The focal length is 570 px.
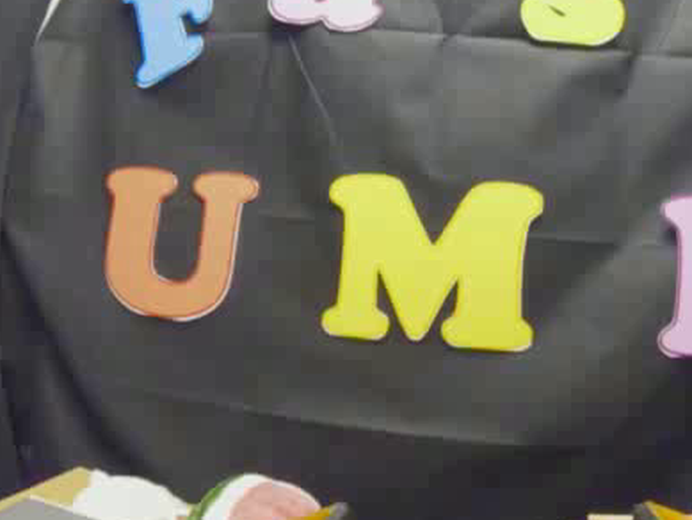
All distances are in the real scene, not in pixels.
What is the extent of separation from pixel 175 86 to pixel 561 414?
3.510ft

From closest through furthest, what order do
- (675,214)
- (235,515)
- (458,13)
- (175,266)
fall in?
(235,515) < (675,214) < (458,13) < (175,266)

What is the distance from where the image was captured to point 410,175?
3.224 ft

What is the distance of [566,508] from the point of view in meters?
0.85

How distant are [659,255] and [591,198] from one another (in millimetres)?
159

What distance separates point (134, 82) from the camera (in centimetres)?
121.8

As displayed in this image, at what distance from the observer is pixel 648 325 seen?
2.724 feet

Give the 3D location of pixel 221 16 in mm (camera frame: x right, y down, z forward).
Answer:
(-313, -599, 1152)

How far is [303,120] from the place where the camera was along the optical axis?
1.06 meters

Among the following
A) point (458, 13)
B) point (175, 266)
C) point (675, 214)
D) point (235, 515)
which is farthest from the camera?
point (175, 266)

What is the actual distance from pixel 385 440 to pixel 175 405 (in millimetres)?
430

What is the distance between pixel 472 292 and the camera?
93.3 cm

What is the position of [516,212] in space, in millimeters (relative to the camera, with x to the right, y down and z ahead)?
(281, -91, 922)

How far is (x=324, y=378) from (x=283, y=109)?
57.4 centimetres

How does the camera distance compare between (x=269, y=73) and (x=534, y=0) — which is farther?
(x=269, y=73)

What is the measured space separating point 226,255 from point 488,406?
570mm

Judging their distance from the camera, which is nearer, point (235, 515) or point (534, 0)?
point (235, 515)

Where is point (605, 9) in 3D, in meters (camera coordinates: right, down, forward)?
(0.451, -0.545, 0.896)

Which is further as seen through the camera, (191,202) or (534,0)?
(191,202)

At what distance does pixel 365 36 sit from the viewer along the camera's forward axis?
3.391 ft

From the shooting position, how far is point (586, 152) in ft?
2.93

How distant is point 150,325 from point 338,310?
1.344 feet

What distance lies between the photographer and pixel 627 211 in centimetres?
86.6
